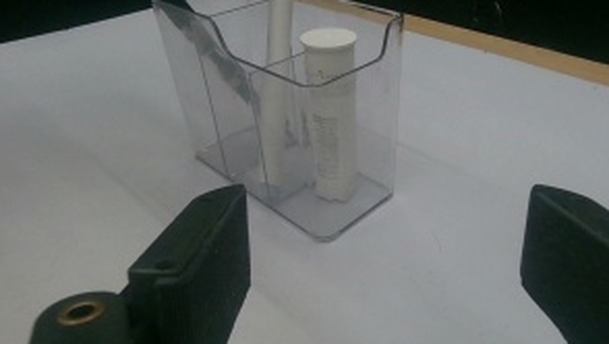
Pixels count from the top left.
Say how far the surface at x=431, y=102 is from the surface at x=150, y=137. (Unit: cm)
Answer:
Looks like 21.0 centimetres.
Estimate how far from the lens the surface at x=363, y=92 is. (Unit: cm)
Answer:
Maybe 19.8 centimetres.
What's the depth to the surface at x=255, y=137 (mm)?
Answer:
It's about 223 millimetres away.
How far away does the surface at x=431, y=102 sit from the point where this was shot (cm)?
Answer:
It's about 34.4 centimetres away.
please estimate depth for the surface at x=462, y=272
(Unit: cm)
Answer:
I'd say 20.5 centimetres.
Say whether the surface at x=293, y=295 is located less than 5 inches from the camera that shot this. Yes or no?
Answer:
No.
